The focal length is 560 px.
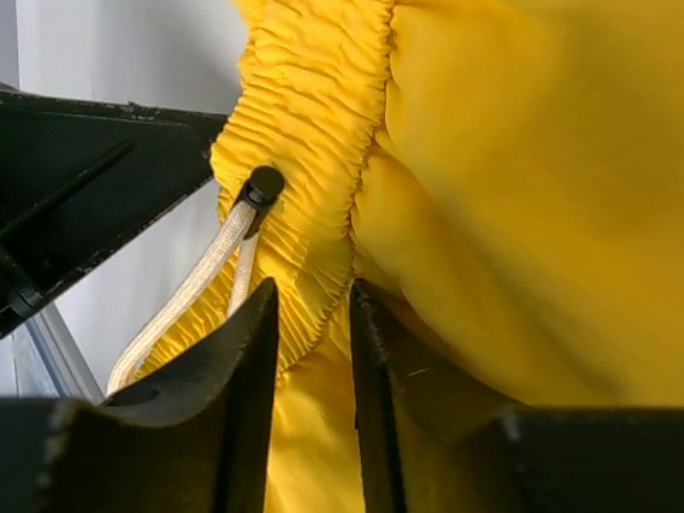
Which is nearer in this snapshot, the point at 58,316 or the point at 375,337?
the point at 375,337

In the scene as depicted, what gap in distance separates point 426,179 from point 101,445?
98mm

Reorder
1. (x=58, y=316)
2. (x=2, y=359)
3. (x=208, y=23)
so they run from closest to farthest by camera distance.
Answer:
(x=208, y=23) < (x=58, y=316) < (x=2, y=359)

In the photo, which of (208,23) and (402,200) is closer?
(402,200)

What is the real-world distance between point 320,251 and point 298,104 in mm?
38

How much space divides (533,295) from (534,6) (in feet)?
0.182

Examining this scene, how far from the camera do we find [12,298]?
16.5 centimetres

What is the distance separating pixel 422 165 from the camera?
12.4 cm

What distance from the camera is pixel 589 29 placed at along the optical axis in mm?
101

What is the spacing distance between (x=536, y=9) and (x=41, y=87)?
0.329m

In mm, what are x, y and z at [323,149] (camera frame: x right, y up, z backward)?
(-5, 26, -137)

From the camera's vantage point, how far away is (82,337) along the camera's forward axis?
0.362 meters

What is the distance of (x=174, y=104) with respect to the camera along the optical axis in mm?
216

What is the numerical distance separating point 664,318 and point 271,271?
9.2 centimetres

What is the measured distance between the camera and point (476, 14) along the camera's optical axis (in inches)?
4.52

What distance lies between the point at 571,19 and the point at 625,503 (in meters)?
0.094

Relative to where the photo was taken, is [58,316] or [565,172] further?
[58,316]

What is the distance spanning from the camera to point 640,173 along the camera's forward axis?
10.2 cm

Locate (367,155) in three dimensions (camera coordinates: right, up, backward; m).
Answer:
(0.006, 0.024, -0.135)

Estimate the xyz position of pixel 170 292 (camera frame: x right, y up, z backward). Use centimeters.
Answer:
(-7.7, -1.6, -24.6)

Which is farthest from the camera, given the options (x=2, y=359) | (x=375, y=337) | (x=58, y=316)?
(x=2, y=359)

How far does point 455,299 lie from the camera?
0.404ft

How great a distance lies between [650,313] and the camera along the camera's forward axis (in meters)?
0.101
